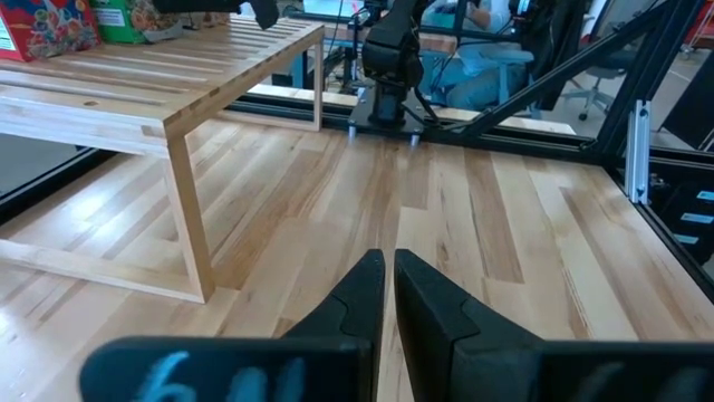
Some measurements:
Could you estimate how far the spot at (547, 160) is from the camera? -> 23.4 in
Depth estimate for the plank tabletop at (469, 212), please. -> 17.9 in
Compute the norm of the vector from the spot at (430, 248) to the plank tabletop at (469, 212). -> 3.7 in
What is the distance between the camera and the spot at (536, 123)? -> 27.5 in
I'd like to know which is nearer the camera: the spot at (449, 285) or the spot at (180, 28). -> the spot at (449, 285)
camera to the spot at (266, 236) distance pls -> 15.4 in
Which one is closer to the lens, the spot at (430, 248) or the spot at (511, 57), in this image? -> the spot at (430, 248)
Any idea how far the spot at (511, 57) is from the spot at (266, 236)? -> 61.6 in
